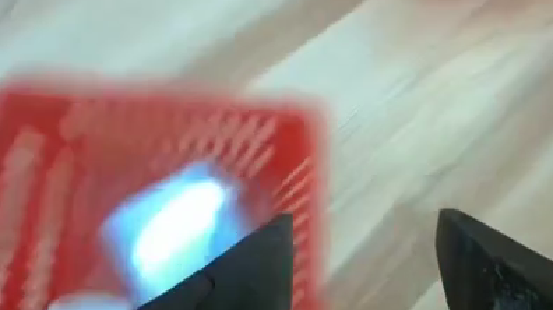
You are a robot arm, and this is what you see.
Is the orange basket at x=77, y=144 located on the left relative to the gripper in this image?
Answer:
yes
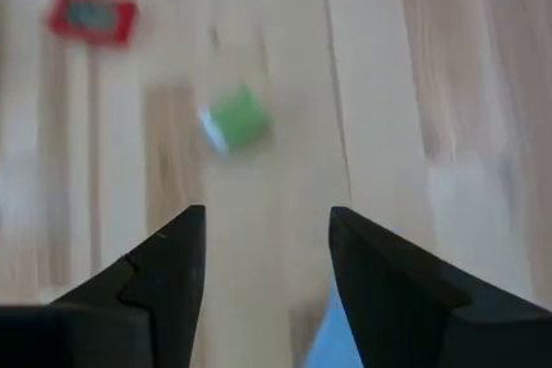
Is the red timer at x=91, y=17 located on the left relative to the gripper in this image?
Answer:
yes
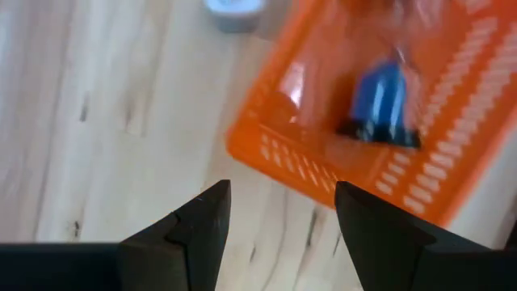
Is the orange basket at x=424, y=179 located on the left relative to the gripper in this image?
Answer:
no
